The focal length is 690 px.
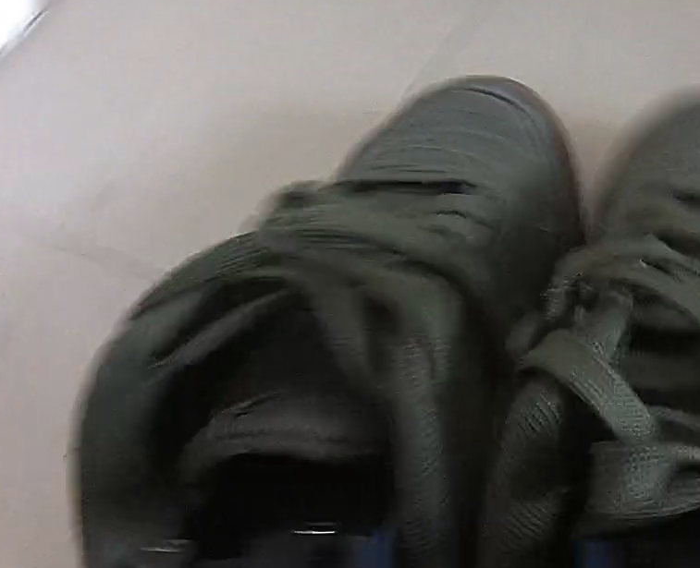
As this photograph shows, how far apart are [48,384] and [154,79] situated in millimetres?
219

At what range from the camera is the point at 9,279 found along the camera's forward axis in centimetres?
34.4

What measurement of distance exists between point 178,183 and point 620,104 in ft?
0.723

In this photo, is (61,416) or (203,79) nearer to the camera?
(61,416)

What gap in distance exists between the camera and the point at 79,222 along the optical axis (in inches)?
13.91

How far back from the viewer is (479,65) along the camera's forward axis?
13.57 inches

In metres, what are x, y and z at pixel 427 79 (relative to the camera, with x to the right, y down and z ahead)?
(0.037, -0.106, 0.347)

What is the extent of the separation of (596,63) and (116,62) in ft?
1.066

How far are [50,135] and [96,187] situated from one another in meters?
0.093

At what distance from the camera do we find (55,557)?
236mm

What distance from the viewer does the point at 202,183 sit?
34.2 centimetres

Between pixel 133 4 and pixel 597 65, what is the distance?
38.2cm

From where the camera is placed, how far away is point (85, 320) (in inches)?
12.10

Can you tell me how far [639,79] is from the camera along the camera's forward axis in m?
0.309

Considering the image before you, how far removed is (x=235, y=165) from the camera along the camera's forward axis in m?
0.343

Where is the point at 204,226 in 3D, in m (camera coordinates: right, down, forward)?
(-0.069, -0.027, 0.320)

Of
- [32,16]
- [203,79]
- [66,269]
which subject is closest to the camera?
[66,269]

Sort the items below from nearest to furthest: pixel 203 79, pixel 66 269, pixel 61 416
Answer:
pixel 61 416 < pixel 66 269 < pixel 203 79

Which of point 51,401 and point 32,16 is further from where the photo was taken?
point 32,16

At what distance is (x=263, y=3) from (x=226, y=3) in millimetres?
35

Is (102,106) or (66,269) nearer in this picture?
(66,269)

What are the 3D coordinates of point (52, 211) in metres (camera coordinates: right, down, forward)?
(-0.172, -0.043, 0.369)

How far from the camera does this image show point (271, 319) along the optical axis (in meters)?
0.114
